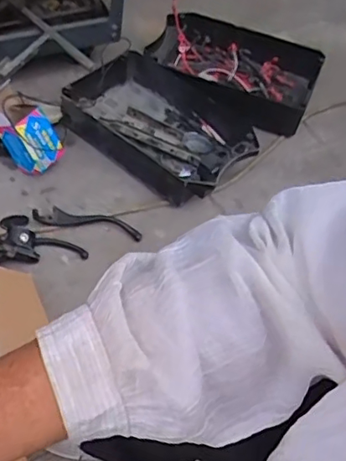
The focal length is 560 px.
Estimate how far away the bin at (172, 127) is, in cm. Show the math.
Edge pixels: (71, 82), (215, 186)
Real size ≈ 34.9 cm
Size in pixels = sqrt((215 - 71)^2 + (186 - 82)^2) = 178 px
Depth = focal length * real size / size in pixels = 560 * 34.9 / 178 = 109.8 cm
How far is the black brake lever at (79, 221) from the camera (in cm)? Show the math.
Edge pixels: (32, 212), (139, 232)
Real size ≈ 19.2 cm
Size in pixels = sqrt((139 - 32)^2 + (232 - 212)^2) = 109 px
Depth = focal length * real size / size in pixels = 560 * 19.2 / 109 = 98.6 cm
